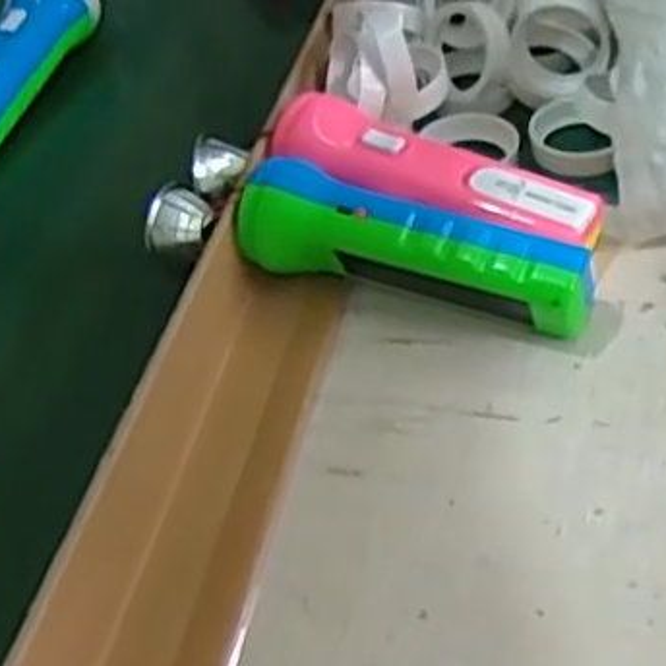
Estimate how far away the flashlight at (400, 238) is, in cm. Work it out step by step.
Edges: (237, 204), (593, 294)
Actual span ≈ 16.3 cm
Span in the image = sqrt((593 - 237)^2 + (294 - 204)^2) = 367 px
Focal length ≈ 1110 px
Depth = focal length * actual span / span in the image = 1110 * 16.3 / 367 = 49.3 cm
